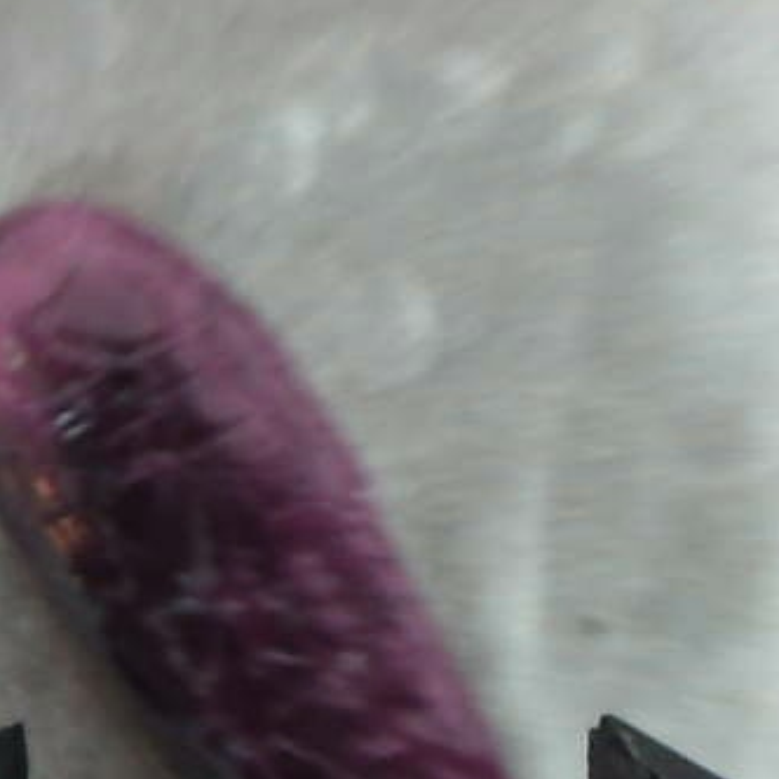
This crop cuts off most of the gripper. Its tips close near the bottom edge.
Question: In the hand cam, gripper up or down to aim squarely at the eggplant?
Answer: up

